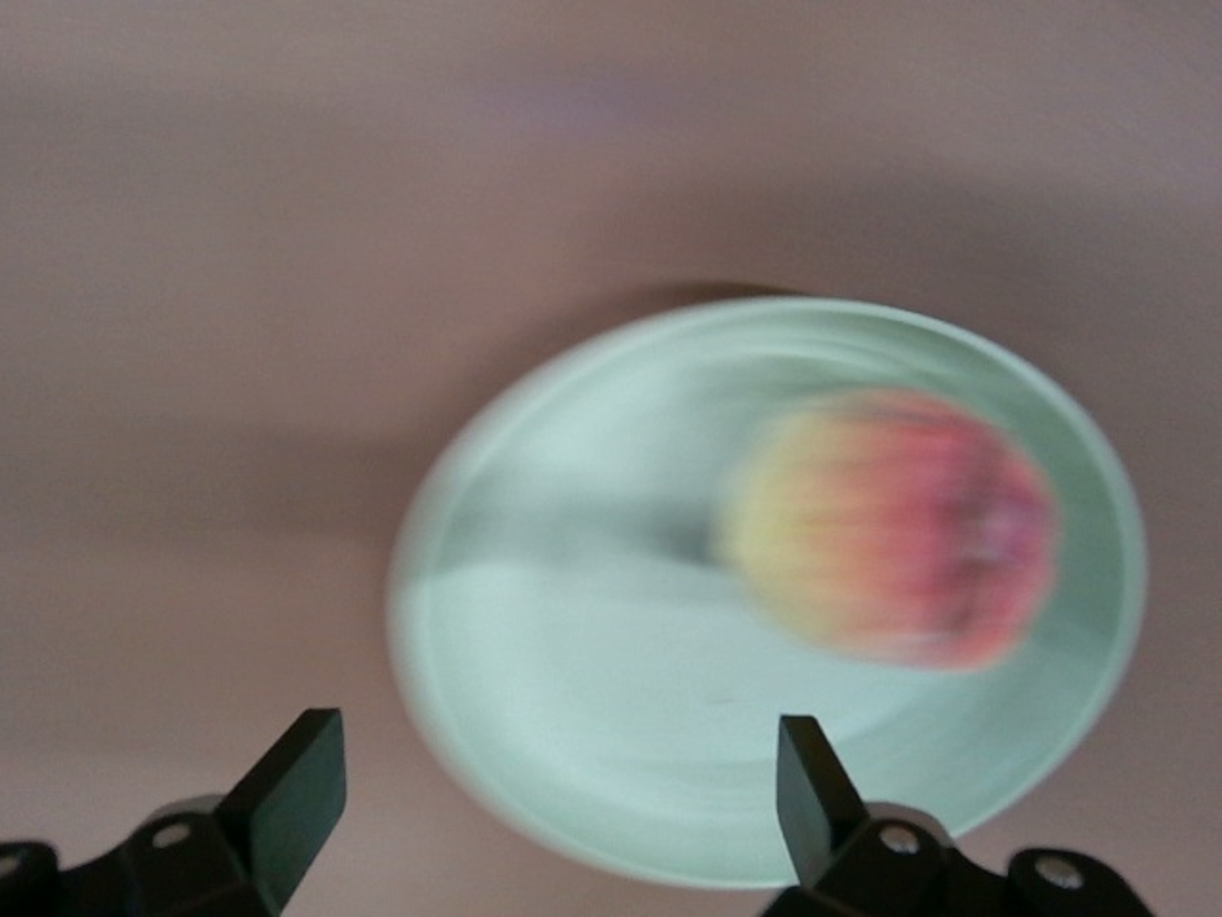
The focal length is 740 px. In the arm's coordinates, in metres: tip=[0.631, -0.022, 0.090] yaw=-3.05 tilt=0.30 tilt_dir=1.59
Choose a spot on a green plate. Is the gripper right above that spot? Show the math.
Green plate: pixel (573, 633)
Going straight down, the gripper lands at: (584, 539)
Offset right in the picture ≈ -0.005 m
Offset up in the picture ≈ -0.037 m
Picture right, in the arm's axes = (cos(yaw), sin(yaw)) = (cos(-3.05), sin(-3.05)) = (-0.996, -0.091)
Picture up, in the arm's axes = (-sin(yaw), cos(yaw)) = (0.091, -0.996)
Move = offset right × picture right + offset up × picture up = -0.005 × (-0.996, -0.091) + (-0.037) × (0.091, -0.996) = (0.002, 0.037) m
Goal = tip + move = (0.631, -0.022) + (0.002, 0.037) = (0.633, 0.015) m
Length of the move = √(0.002² + 0.037²) = 0.037 m
Lined up (within 0.02 m)? 0.037 ≥ 0.02, so no
